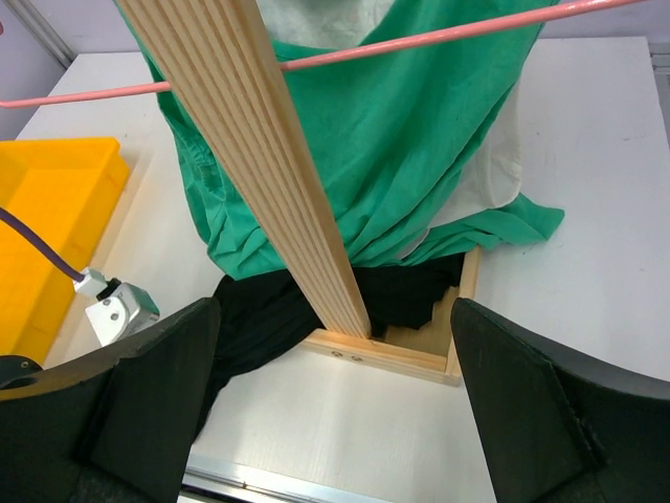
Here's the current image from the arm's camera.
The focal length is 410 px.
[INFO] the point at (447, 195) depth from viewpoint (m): 0.322
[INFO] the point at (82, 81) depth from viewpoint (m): 0.846
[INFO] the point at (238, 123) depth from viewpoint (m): 0.179
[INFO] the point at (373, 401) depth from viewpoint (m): 0.441
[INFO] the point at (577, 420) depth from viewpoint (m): 0.073
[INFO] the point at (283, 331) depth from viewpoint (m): 0.419
